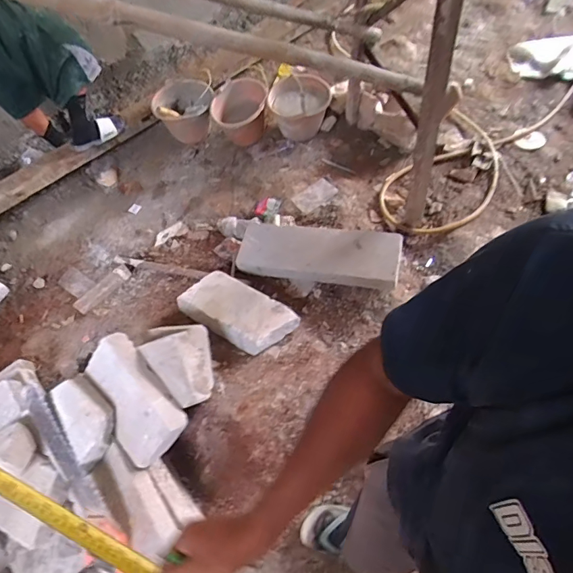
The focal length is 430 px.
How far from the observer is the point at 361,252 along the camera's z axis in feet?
4.889

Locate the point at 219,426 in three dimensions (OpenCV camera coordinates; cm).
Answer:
(-19.7, 40.8, 124.3)

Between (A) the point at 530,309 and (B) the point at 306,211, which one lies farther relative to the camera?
(B) the point at 306,211

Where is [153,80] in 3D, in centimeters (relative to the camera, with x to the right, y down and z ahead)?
(-72.3, -112.1, 231.6)

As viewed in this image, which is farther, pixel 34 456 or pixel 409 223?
pixel 409 223

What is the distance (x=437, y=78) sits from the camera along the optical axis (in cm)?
120.6

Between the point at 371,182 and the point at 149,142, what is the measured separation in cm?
107.1

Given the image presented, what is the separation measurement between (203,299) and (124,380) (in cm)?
38.9

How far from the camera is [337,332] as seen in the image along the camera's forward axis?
4.902ft

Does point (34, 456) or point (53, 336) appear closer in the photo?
point (34, 456)

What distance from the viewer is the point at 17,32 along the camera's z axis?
4.920 feet

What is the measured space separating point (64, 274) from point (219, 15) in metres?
1.581

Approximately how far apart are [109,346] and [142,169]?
46.16 inches

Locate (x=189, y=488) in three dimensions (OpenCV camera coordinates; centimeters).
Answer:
(-29.0, 60.3, 127.1)

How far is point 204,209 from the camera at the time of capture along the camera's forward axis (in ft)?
6.116

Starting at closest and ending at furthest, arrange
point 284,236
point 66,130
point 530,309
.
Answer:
point 530,309 < point 284,236 < point 66,130

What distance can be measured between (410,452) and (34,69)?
1.872m

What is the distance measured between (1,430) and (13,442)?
0.561ft

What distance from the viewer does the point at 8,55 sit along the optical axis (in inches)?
61.04

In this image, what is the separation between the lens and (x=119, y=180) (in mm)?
2056

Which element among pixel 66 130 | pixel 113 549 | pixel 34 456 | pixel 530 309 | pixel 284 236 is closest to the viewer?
pixel 530 309

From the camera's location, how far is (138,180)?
80.89 inches

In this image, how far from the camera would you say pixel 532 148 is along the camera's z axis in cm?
179.6
